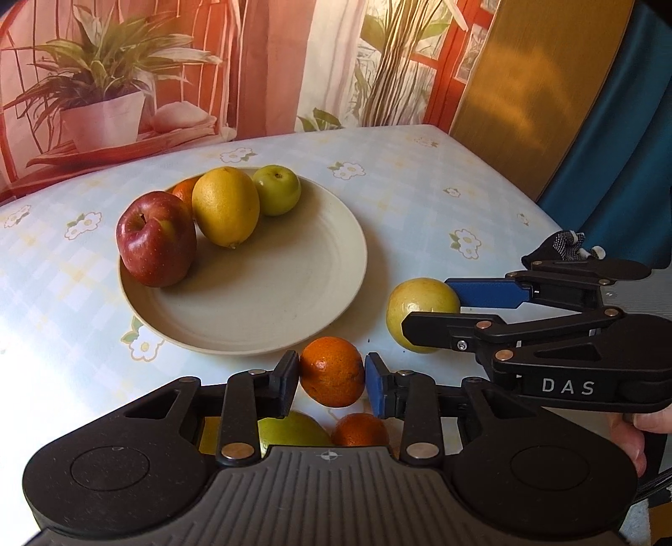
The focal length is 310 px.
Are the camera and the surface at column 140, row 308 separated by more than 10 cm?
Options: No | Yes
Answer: Yes
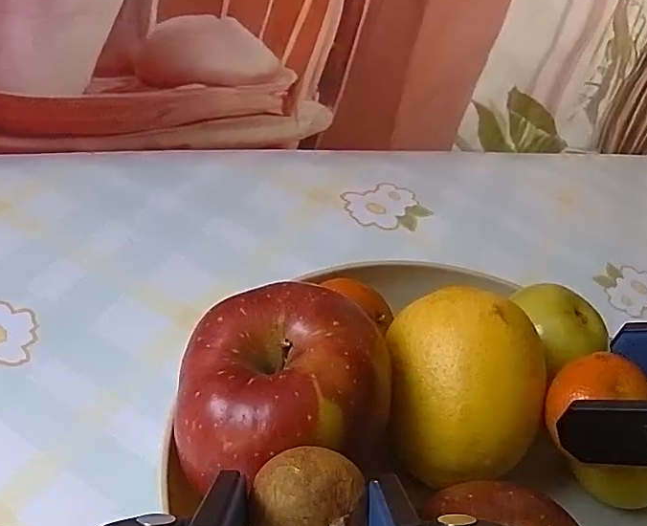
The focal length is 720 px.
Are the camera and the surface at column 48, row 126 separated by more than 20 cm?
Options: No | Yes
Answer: Yes
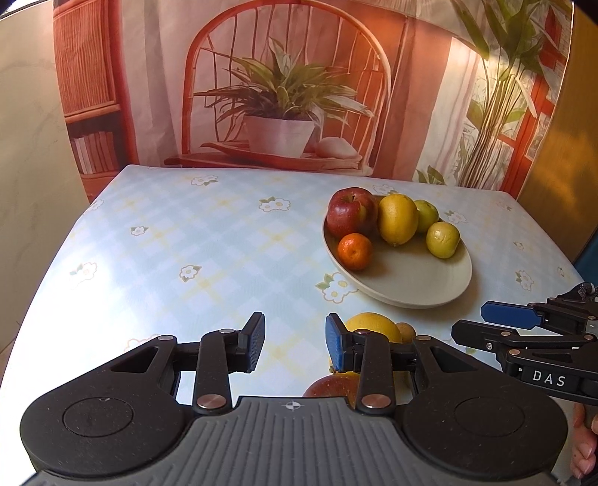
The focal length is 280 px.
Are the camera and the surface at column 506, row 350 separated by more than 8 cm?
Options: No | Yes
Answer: Yes
